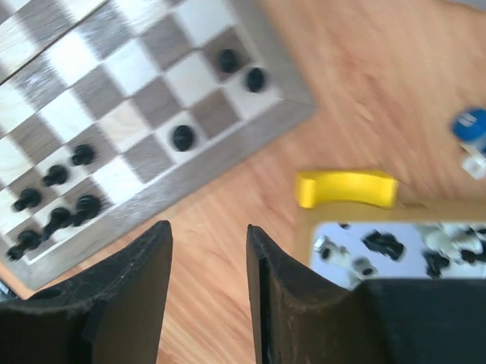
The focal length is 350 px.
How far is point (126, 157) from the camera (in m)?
0.266
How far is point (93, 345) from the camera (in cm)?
6.1
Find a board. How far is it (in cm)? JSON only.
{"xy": [126, 79], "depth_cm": 24.8}
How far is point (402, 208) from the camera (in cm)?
28.3
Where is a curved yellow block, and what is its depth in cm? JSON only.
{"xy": [368, 186], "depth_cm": 28.7}
